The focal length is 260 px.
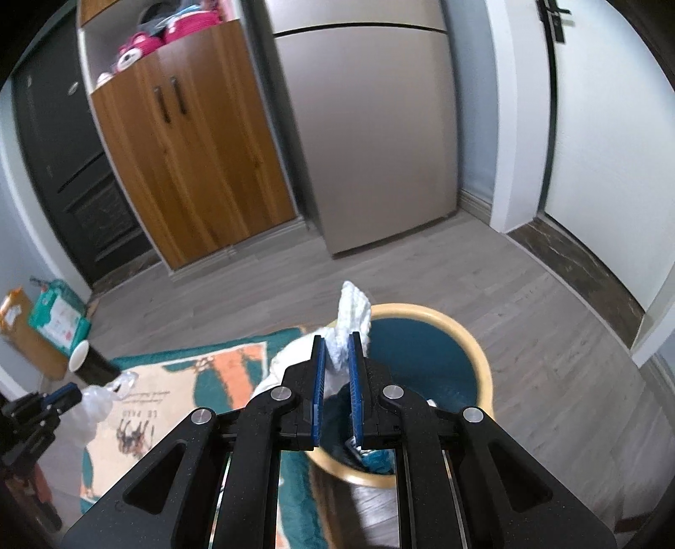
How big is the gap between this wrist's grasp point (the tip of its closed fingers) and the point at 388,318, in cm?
26.4

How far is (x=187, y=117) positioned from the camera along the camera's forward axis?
630mm

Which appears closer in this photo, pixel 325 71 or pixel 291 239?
pixel 325 71

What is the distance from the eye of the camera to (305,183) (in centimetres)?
80.9

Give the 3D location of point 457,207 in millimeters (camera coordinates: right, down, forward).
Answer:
(528, -320, 1035)

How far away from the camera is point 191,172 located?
2.474ft

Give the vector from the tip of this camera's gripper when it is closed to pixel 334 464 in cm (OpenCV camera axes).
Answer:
(-0.5, 16.4, 10.0)

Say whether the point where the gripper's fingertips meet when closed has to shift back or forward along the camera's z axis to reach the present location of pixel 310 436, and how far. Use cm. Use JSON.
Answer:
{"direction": "back", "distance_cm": 6.9}

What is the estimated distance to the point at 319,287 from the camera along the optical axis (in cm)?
83.0

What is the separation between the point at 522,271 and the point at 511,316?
0.695 feet

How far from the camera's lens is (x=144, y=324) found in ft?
2.849

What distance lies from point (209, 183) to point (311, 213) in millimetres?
400

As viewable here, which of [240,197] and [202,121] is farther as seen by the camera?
[240,197]

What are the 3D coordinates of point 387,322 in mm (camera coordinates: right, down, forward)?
(75, 66, 385)

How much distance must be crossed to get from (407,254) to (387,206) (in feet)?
0.586

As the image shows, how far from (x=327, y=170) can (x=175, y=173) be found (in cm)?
54.8

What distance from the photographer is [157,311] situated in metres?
0.908

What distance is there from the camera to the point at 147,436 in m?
0.298

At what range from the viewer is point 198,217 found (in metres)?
0.867

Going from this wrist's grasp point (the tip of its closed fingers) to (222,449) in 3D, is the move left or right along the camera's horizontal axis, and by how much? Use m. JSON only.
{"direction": "left", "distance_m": 0.034}

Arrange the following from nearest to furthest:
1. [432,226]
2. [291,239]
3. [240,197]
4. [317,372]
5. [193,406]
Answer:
[317,372]
[193,406]
[240,197]
[432,226]
[291,239]

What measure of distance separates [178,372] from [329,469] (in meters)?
0.333

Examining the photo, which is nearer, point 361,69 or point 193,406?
point 193,406

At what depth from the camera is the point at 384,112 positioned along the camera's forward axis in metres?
0.640

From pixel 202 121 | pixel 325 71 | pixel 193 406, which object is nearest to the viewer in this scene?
pixel 193 406

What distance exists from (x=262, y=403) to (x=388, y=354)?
0.381m

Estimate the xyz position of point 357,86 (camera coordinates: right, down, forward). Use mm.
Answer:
(54, -530, 571)
